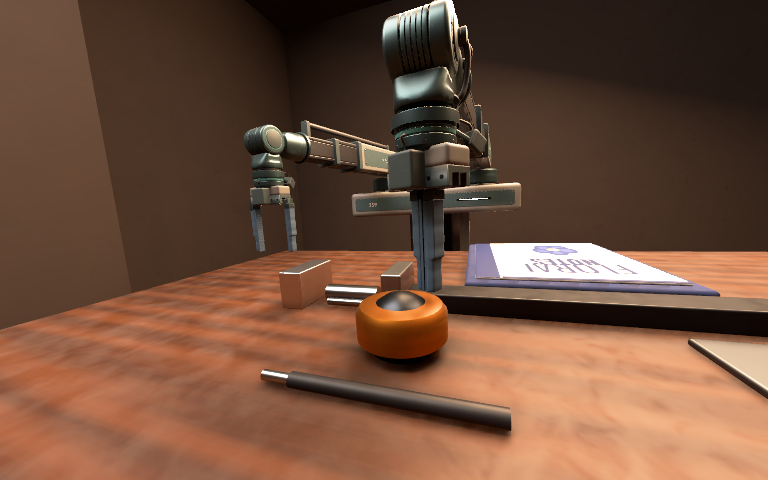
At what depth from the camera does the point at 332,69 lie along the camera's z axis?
8.385 ft

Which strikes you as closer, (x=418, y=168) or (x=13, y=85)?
(x=418, y=168)

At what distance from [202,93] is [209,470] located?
91.92 inches

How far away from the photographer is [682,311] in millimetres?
298

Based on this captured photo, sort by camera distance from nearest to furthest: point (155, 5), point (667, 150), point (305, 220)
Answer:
point (155, 5)
point (667, 150)
point (305, 220)

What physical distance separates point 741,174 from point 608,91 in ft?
3.24

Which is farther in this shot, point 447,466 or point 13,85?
point 13,85

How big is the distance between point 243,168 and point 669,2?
3.17m

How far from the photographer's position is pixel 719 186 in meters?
1.83

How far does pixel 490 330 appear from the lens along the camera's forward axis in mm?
329

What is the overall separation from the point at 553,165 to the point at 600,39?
88.0cm

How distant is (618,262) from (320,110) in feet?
8.94

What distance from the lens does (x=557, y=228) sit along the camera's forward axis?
7.095 feet

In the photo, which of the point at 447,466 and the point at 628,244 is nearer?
the point at 447,466

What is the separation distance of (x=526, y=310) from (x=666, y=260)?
50.9 centimetres

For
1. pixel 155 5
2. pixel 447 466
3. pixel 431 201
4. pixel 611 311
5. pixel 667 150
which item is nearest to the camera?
pixel 447 466

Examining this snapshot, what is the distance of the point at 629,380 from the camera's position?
229 mm

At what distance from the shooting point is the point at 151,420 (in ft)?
0.70

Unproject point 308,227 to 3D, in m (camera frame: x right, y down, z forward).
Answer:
(-0.800, -0.133, 2.886)

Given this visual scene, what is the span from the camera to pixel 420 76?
0.843 ft

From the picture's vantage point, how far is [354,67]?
2.49 m

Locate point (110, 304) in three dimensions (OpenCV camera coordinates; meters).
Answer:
(-0.514, 0.121, 0.511)

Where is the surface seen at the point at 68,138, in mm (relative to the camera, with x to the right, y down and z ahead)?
(-1073, -345, 926)
